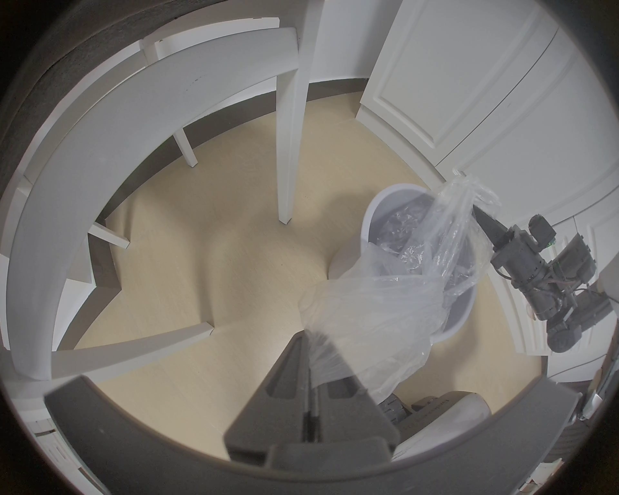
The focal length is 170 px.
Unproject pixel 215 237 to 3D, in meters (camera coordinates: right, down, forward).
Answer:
(-0.240, -0.025, 0.393)

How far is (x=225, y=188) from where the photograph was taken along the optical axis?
43.2cm

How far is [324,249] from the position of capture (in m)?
0.430

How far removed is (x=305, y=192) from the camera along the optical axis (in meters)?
0.465

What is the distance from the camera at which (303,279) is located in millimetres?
401

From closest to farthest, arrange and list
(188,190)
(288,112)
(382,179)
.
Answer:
(288,112), (188,190), (382,179)

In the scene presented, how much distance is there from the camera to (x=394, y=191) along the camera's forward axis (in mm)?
216

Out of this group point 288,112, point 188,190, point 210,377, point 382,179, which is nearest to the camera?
point 288,112

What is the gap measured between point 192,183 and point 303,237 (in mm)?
374

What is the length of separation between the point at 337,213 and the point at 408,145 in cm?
42.7

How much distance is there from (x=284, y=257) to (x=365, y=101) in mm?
670

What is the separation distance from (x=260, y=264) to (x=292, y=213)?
0.146m

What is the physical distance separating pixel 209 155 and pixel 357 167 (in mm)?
499

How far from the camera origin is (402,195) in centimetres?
23.0

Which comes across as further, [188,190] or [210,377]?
[188,190]

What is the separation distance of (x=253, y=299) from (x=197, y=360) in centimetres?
21.5

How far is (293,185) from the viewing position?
0.294m

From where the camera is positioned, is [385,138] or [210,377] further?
[385,138]

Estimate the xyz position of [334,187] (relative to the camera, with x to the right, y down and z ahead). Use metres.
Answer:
(0.078, -0.184, 0.487)

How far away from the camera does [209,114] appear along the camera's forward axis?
16.03 inches

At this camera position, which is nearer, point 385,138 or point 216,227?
point 216,227

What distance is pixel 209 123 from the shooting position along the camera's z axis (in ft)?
1.416

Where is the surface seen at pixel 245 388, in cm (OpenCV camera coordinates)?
(-15.1, 33.1, 30.6)
